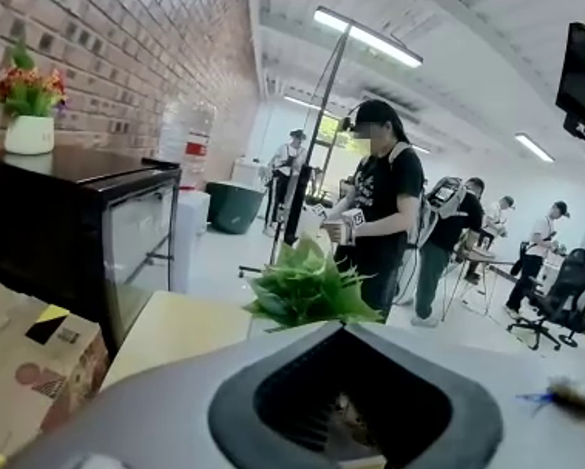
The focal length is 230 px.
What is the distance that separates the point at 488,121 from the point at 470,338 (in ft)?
12.590

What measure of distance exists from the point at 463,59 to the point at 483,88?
2.382 ft

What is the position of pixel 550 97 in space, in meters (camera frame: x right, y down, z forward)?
(2.878, -1.575, 1.326)

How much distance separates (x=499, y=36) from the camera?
1.111 meters

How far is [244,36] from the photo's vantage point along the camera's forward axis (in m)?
2.074

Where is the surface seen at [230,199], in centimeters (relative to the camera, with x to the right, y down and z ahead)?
(-75.3, -40.8, 288.6)

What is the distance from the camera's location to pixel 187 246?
1134 mm

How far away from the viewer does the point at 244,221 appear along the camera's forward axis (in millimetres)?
3225

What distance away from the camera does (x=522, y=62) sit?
47.04 inches

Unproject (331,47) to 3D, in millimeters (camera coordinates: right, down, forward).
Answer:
(375, -2543, 2575)

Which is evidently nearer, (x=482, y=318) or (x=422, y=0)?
(x=422, y=0)

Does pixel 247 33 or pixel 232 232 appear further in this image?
pixel 232 232

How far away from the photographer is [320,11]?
1.538 metres

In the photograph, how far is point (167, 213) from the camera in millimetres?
670

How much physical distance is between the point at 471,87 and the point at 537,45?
140.1cm

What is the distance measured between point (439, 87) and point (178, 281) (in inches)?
158.76

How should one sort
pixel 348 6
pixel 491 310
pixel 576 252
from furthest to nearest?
pixel 491 310 → pixel 348 6 → pixel 576 252

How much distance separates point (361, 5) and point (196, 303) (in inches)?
113.72

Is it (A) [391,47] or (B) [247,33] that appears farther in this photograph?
(B) [247,33]

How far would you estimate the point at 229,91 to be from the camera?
2464 mm

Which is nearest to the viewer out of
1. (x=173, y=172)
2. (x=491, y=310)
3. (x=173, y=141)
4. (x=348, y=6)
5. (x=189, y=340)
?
(x=189, y=340)

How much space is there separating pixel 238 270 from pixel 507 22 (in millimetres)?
3440

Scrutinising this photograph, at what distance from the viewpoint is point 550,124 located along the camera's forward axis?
72.48 inches
